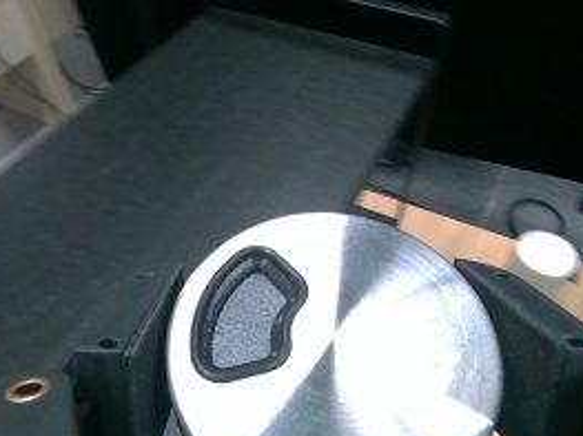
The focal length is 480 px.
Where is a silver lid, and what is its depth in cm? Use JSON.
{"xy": [340, 395], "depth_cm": 7.5}
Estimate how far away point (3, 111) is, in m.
2.054
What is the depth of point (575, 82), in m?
1.037
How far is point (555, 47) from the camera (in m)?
1.010
